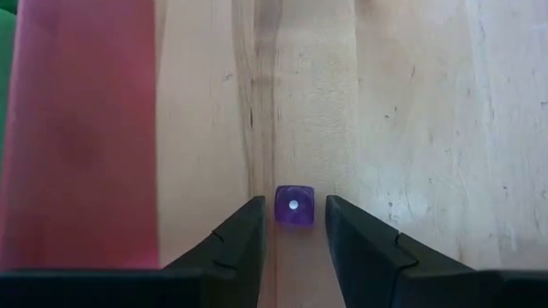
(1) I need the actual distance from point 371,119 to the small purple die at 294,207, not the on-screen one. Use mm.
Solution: 45 mm
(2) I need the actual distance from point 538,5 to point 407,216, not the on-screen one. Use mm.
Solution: 96 mm
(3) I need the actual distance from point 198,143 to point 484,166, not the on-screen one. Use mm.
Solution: 108 mm
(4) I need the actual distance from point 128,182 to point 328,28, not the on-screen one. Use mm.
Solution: 104 mm
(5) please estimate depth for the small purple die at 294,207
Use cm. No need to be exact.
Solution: 11 cm
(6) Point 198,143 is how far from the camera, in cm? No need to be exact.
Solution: 12 cm
